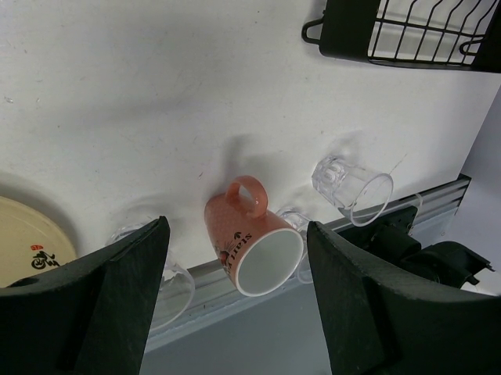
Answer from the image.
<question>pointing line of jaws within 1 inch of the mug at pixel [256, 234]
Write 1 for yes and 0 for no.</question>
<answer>0</answer>
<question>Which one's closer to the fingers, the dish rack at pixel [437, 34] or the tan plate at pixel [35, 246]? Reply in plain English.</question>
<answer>Checking the dish rack at pixel [437, 34] against the tan plate at pixel [35, 246], the one nearer my gripper is the tan plate.</answer>
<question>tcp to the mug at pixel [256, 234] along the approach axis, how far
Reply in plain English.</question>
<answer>Counting only the direction the gripper points, the mug at pixel [256, 234] is ahead of the jaw tips by 1.6 inches.</answer>
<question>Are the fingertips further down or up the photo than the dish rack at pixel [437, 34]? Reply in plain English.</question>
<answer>The fingertips are further down in the photo.</answer>
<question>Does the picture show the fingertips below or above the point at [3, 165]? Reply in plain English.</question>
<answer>The fingertips appear below the point at [3, 165] in the picture.</answer>
